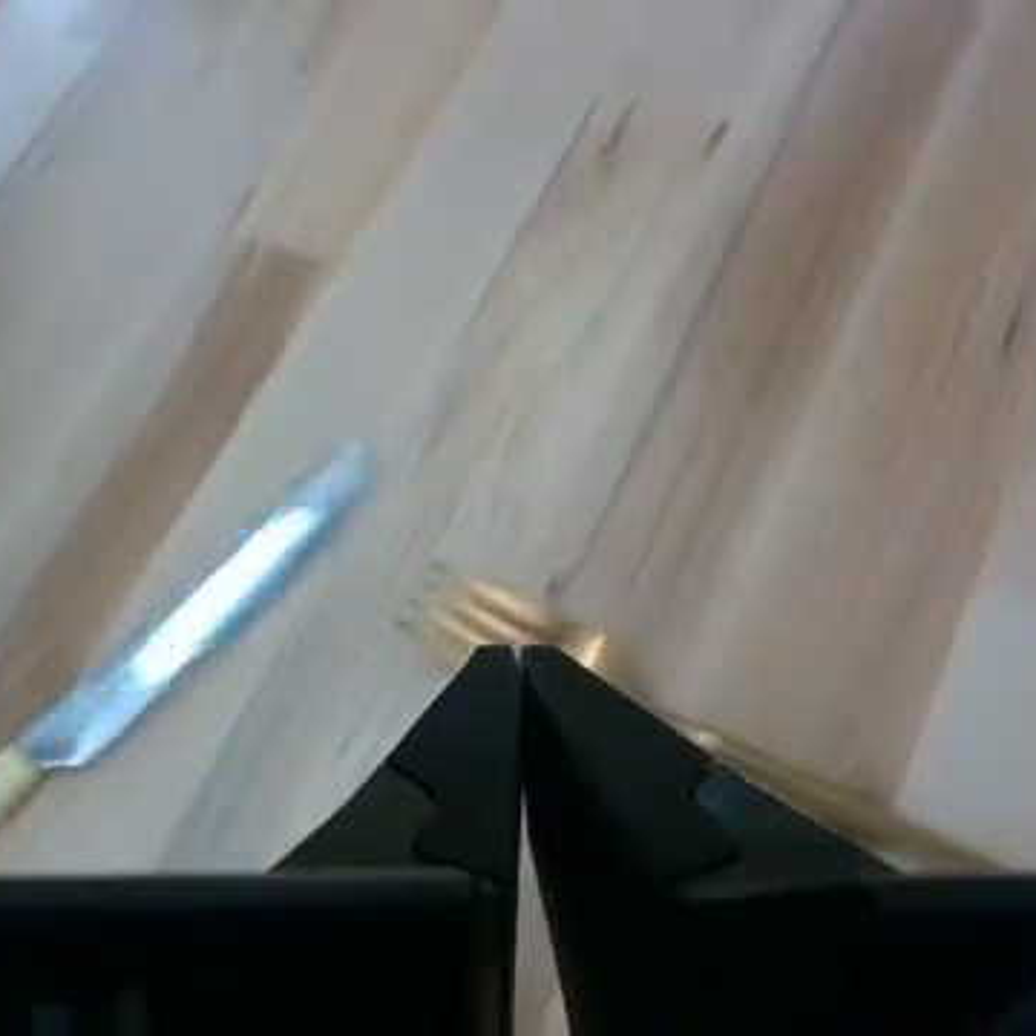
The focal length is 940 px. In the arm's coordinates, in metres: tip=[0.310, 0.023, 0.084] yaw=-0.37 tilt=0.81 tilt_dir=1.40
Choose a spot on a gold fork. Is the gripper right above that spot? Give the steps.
Gold fork: at (493, 617)
Spot straight below the gripper: (574, 808)
Offset right in the image ≈ -0.016 m
Offset up in the image ≈ 0.043 m
Image right, in the arm's axes = (cos(yaw), sin(yaw)) = (cos(-0.37), sin(-0.37)) = (0.932, -0.362)
Image up, in the arm's axes = (-sin(yaw), cos(yaw)) = (0.362, 0.932)
Move = offset right × image right + offset up × image up = -0.016 × (0.932, -0.362) + 0.043 × (0.362, 0.932) = (0.001, 0.046) m
New position = tip + move = (0.310, 0.023) + (0.001, 0.046) = (0.311, 0.069) m
Distance to move = √(0.001² + 0.046²) = 0.046 m
Lined up (within 0.02 m)? 0.046 ≥ 0.02, so no
